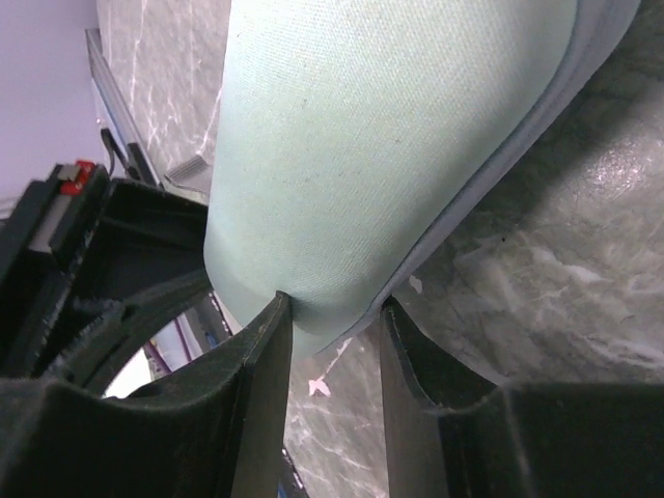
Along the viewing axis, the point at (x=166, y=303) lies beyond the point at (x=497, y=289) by 6.8 cm.
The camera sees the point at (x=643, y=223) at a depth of 9.4 cm.
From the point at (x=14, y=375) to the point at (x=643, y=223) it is 19.5 cm.
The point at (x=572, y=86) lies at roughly 7.5 cm from the camera.
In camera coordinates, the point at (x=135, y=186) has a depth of 21.4 cm.
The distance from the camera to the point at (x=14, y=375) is 15.9 cm.
